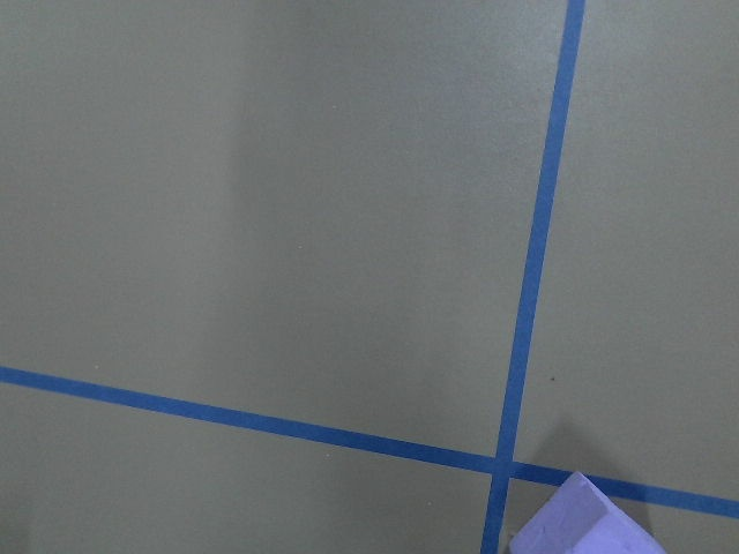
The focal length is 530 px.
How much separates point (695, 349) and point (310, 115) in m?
0.267

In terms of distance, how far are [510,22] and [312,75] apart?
0.410 ft

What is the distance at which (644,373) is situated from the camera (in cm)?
30.9

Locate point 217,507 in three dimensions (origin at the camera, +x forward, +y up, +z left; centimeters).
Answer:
(33.4, -14.6, 9.5)

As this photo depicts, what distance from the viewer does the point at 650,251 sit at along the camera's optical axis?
31.0 cm

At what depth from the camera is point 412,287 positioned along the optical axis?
1.063 ft

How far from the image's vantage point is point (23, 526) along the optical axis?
34.7 cm

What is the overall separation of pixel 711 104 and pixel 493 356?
7.60 inches

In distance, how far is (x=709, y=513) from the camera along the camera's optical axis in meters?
0.303

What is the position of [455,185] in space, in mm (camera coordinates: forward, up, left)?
(323, 54, -52)

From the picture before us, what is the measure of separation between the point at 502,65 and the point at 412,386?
7.93 inches

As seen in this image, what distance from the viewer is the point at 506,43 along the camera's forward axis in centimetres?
32.1

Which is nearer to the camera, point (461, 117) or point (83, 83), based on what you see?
point (461, 117)

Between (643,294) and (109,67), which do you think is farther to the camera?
(109,67)

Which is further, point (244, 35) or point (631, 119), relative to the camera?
point (244, 35)

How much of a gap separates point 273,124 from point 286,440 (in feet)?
0.650

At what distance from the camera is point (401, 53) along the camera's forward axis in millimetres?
328

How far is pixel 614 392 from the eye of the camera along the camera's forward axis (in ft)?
1.017

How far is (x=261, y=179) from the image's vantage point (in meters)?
0.336

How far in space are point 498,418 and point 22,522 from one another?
31.5 cm

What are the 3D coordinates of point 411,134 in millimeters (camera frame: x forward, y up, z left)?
(326, 86, -26)
